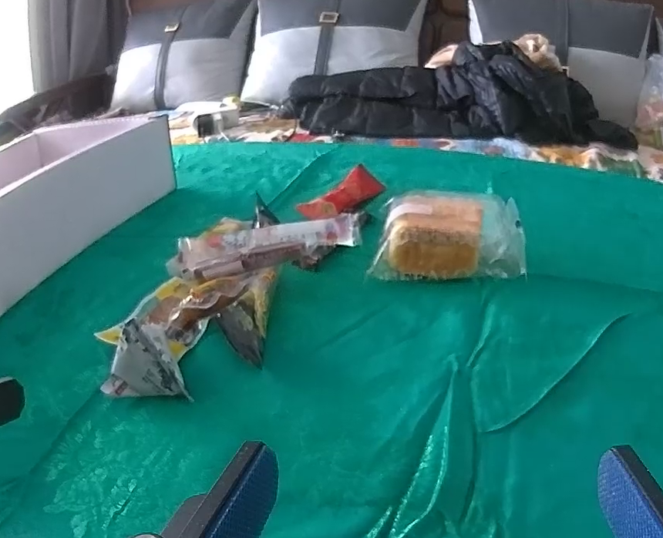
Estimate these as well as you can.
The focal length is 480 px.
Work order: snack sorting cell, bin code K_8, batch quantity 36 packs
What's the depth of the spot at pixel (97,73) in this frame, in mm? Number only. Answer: 1738
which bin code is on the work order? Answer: The bin code on the work order is K_8.
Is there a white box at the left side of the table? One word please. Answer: Yes
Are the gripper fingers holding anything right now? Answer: No, they're empty.
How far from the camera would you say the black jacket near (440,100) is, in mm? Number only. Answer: 1084
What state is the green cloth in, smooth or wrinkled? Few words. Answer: Wrinkled, with visible creases
